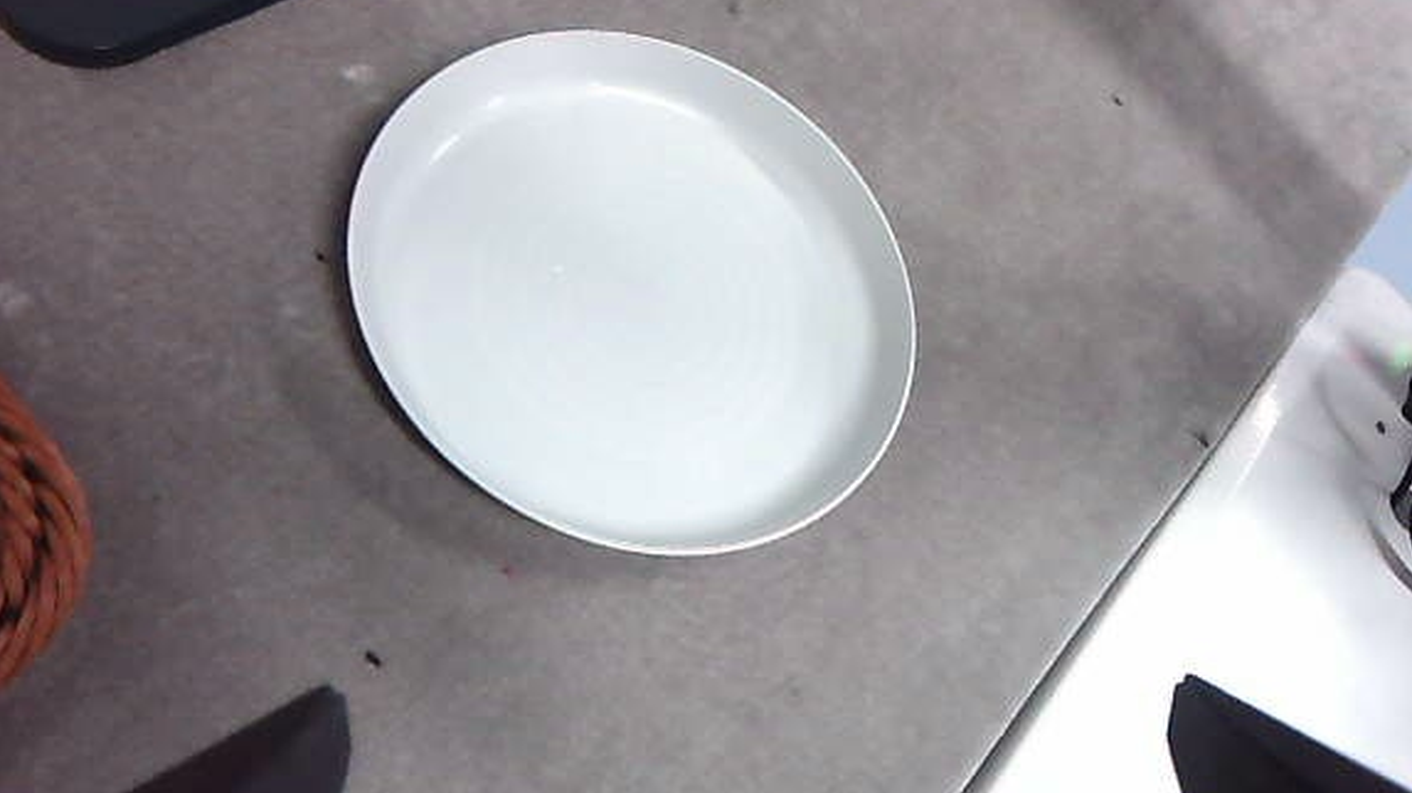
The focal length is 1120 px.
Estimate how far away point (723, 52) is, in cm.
42.8
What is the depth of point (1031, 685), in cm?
38.0
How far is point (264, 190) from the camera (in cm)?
34.0
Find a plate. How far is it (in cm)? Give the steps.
Location: (627, 291)
Edges: (366, 160), (897, 426)
Size in pixels = √((897 − 366)² + (426 − 160)²) = 594 px
True size ≈ 18.8 cm
Distance from the camera = focal length × true size / size in pixels = 1120 × 18.8 / 594 = 35.4 cm
